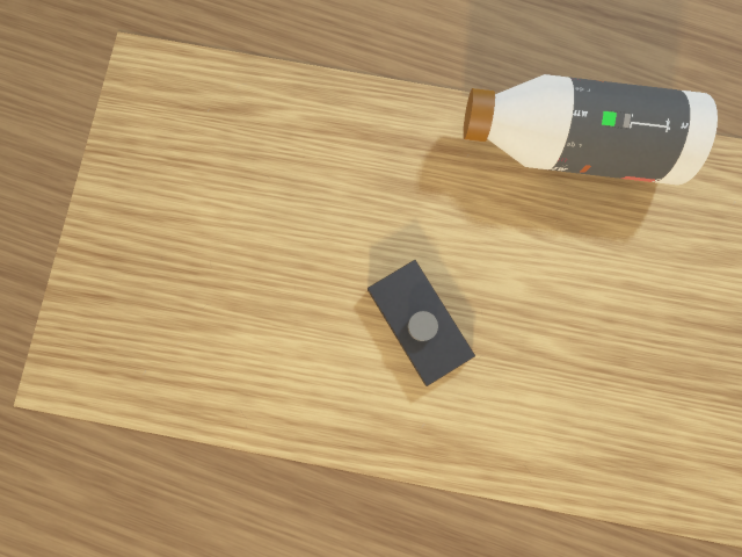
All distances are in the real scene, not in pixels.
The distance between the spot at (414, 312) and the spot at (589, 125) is 145 millimetres.
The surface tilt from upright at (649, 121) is 79 degrees.
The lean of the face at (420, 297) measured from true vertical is 90 degrees.
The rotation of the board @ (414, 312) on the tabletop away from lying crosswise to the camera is 59 degrees.
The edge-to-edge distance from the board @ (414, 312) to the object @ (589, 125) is 80 millimetres.
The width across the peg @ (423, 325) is 17 millimetres.
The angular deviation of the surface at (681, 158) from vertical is 41 degrees.
